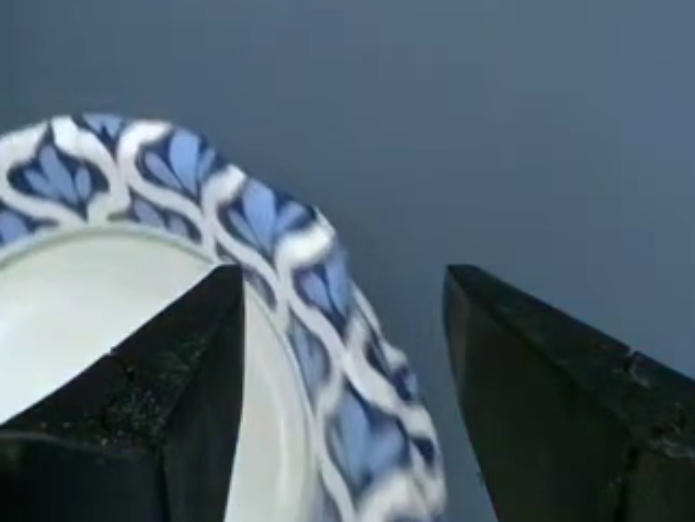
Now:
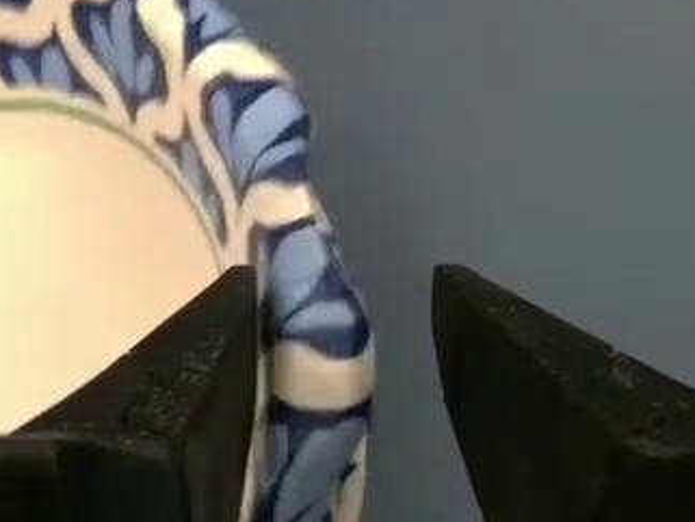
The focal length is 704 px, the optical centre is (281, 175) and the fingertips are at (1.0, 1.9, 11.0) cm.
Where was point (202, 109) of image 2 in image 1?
[140, 171]
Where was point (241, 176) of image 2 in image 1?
[192, 188]
